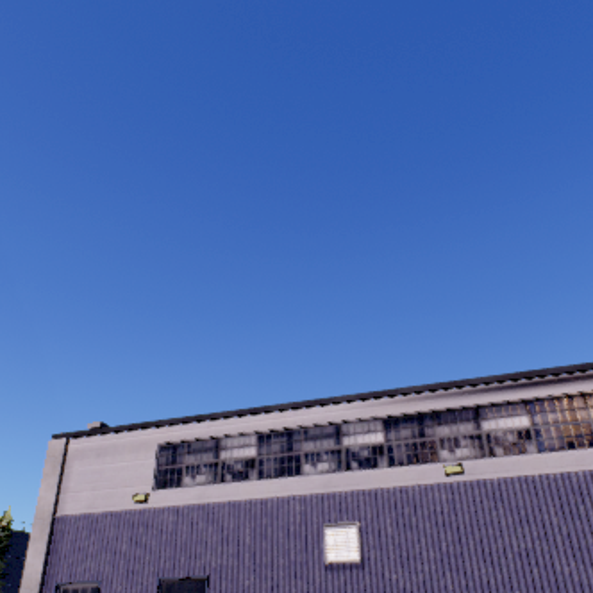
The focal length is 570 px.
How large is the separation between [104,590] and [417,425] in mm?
10300

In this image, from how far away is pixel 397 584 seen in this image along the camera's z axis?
46.7 feet

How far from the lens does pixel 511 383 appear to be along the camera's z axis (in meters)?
15.8

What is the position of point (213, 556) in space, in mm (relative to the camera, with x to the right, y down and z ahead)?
(-2375, 7448, 15954)

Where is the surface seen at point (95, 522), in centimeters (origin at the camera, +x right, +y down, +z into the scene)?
(-632, 719, 1759)

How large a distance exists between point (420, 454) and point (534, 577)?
3.88 m

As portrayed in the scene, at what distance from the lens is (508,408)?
51.4 feet

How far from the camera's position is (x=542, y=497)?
46.7ft

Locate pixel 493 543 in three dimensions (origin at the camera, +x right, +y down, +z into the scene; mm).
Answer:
(4808, 6150, 14037)

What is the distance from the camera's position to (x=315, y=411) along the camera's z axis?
17.2 metres

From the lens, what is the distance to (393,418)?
16.5m

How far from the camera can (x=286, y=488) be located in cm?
1627

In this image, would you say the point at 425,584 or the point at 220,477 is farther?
the point at 220,477

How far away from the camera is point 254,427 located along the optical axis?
57.5 ft

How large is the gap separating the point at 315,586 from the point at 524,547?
209 inches

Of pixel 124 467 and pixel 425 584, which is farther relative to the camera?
pixel 124 467

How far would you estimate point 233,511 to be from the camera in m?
16.4

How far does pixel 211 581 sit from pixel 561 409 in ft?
34.6

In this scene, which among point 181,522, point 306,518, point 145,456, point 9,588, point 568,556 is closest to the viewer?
point 568,556

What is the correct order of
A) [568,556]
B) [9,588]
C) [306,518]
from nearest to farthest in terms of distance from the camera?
[568,556] → [306,518] → [9,588]

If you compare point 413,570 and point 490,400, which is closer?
point 413,570

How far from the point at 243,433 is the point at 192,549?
11.8ft

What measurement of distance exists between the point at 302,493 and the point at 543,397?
7080mm
